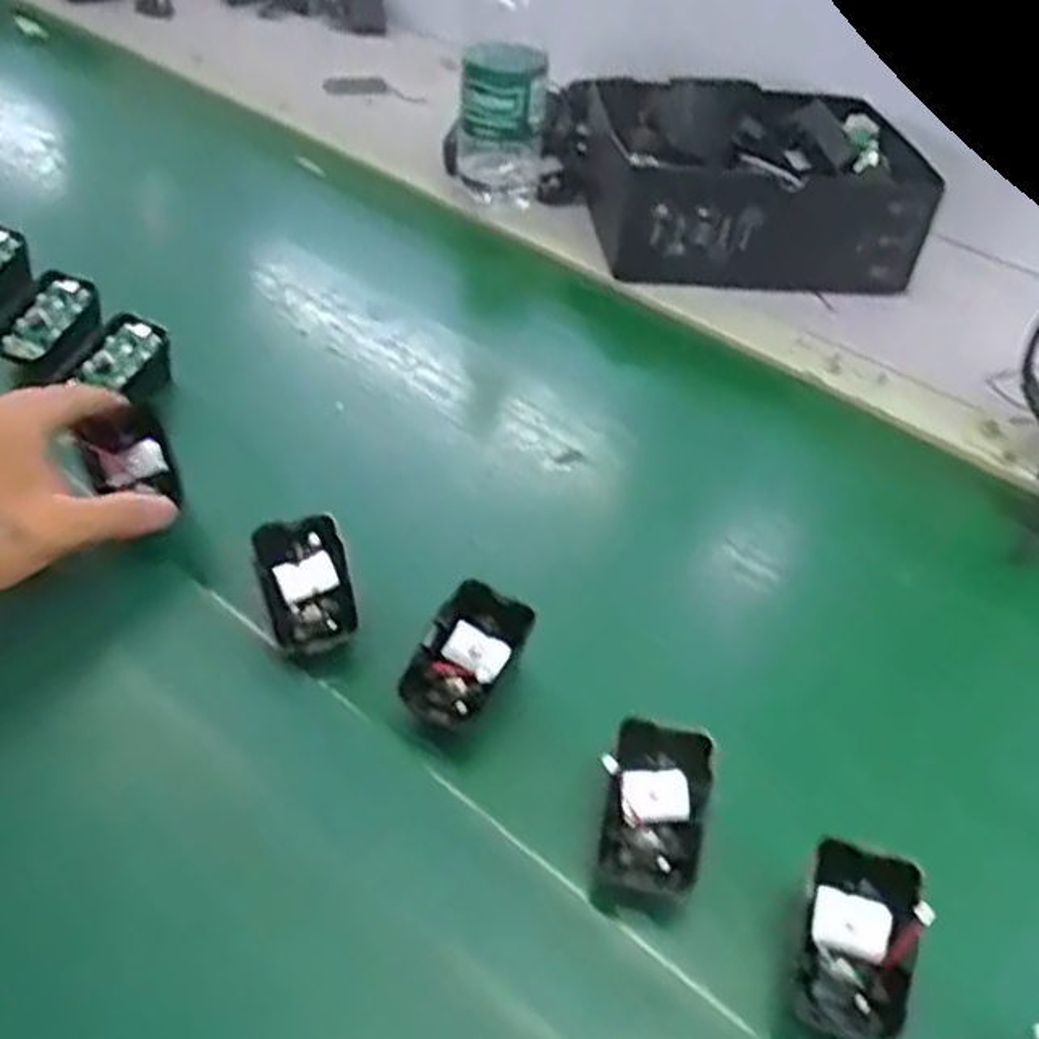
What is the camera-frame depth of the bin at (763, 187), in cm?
79.4
